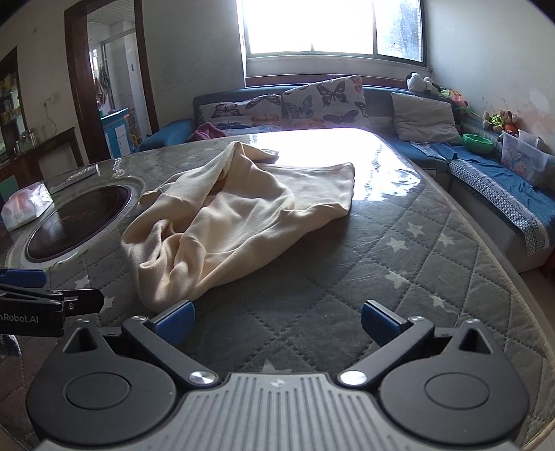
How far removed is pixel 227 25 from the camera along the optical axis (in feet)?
4.724

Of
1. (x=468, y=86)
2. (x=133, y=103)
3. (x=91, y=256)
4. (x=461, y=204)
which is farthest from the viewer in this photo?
(x=133, y=103)

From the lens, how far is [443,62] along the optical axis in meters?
1.799

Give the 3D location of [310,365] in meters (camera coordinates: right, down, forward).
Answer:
(0.021, 0.077, 0.146)

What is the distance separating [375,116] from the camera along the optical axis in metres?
1.746

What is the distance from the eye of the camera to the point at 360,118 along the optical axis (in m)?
1.676

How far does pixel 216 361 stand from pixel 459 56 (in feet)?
9.655

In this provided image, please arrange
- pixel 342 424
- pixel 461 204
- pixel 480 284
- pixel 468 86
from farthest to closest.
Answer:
1. pixel 468 86
2. pixel 461 204
3. pixel 480 284
4. pixel 342 424

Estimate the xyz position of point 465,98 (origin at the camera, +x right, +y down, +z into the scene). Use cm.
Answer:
(180.4, -136.3, 168.2)

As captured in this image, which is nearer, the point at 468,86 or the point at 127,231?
the point at 127,231

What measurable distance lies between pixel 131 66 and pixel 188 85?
8.646 feet

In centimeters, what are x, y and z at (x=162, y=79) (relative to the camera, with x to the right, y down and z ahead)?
(-92.3, -131.3, 165.1)

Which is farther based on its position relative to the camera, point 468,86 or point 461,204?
point 468,86

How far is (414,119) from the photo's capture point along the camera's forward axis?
1.646 m

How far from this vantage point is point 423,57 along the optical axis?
204.2cm

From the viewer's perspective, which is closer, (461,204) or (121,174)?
(121,174)

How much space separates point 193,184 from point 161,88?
2048 millimetres

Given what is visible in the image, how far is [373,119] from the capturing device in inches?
69.21

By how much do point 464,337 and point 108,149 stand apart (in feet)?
9.678

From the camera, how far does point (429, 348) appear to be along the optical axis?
7.4 cm

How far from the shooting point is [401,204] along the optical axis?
0.292m

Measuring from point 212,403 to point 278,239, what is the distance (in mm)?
175

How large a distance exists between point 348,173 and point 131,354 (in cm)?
32.9
